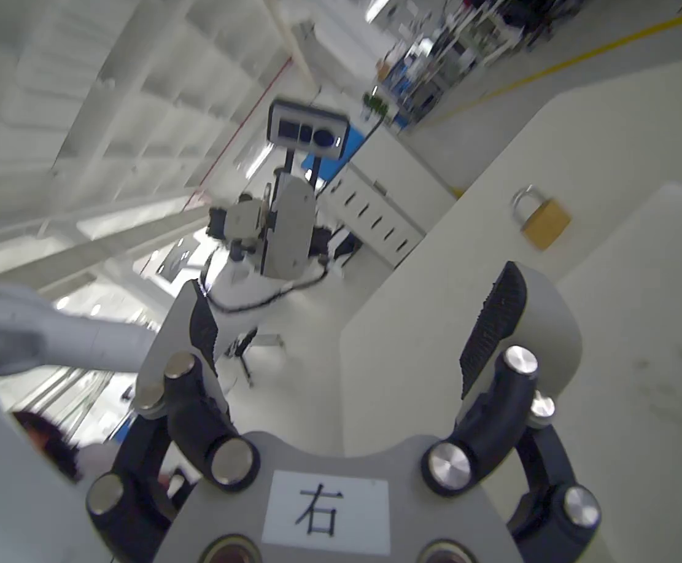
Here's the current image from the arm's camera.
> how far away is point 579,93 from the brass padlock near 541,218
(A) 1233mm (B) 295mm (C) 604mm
B
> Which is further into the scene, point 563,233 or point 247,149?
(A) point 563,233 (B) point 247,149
B
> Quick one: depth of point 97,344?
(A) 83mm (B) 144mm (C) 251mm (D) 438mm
D
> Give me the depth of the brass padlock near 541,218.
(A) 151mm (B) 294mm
B
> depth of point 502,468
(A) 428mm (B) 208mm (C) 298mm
B
